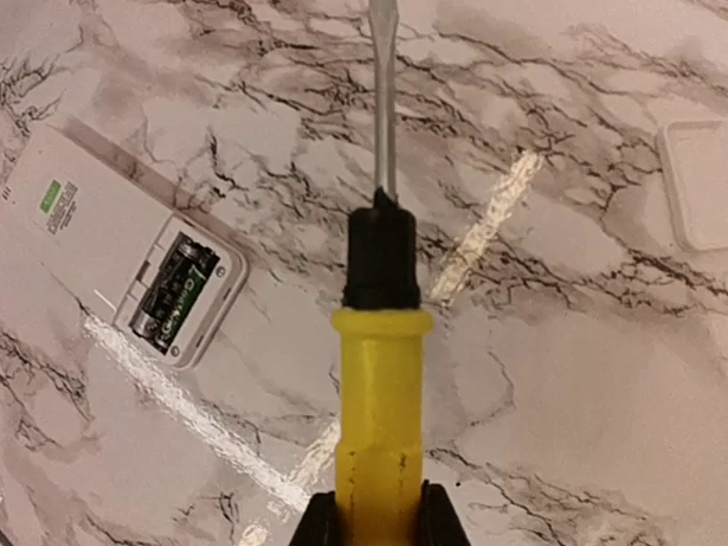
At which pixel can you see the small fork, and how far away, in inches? not visible
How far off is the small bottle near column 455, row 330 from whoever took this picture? not in this picture
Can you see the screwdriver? yes
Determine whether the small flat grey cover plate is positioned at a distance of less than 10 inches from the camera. yes
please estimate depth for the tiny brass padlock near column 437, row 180 not in this picture
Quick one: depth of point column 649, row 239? 6.7 inches
